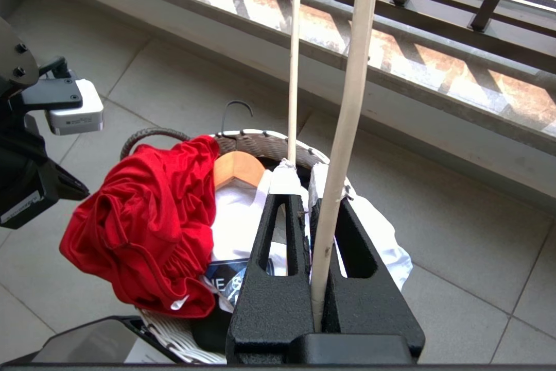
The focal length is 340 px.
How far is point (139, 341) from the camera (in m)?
0.541
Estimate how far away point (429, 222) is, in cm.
74.4
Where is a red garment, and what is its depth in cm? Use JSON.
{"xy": [137, 236], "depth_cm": 39.8}
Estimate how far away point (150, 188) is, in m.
0.414
